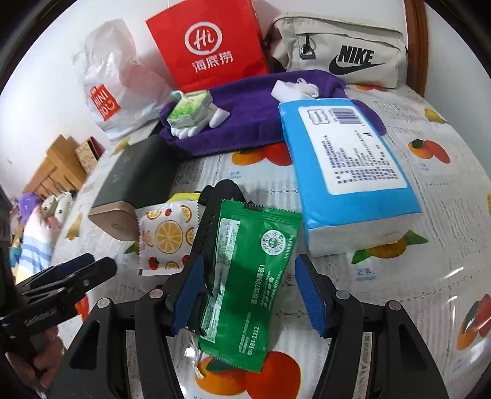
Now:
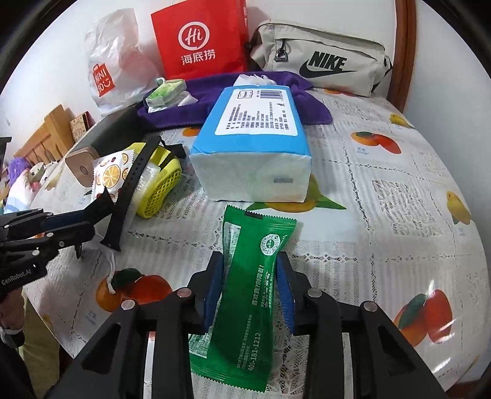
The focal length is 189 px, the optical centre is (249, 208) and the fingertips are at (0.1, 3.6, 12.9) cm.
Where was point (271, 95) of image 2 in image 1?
[348, 117]
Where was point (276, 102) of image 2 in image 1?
[361, 131]
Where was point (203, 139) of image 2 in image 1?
[315, 200]
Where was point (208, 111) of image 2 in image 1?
[260, 132]
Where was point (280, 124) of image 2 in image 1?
[387, 171]
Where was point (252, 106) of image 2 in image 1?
[341, 138]
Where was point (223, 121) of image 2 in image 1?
[326, 168]
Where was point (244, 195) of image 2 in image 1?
[347, 247]
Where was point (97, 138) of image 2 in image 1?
[128, 186]
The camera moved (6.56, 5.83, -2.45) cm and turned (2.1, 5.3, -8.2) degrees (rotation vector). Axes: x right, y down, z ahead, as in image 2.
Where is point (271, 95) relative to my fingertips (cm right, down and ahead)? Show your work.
In image 1: (348, 117)
Lens distortion: too large to triangulate
Estimated depth ≈ 18.1 cm
Right of the camera ≈ 2.4 cm
Down from the camera ≈ -12.5 cm
From the fingertips = (right, down, depth) - fingertips = (2.4, -12.5, 18.1) - (0.1, 3.6, 12.9) = (2.3, -16.1, 5.2) cm
Would closing now pinch that exact spot? no
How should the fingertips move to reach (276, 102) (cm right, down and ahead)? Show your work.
In image 1: (361, 131)
Lens distortion: too large to triangulate
Estimated depth ≈ 16.8 cm
Right of the camera ≈ 2.7 cm
Down from the camera ≈ -10.7 cm
From the fingertips = (right, down, depth) - fingertips = (2.7, -10.7, 16.8) - (0.1, 3.6, 12.9) = (2.6, -14.3, 3.9) cm
Would closing now pinch that exact spot? no
